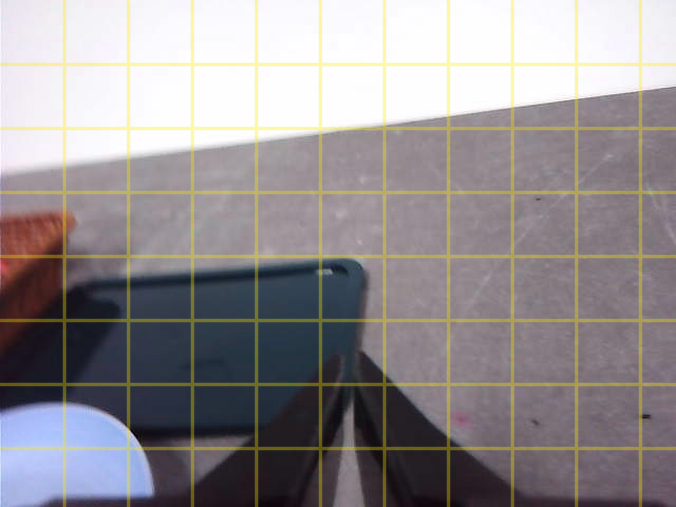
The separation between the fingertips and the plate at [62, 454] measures 9.7 inches.
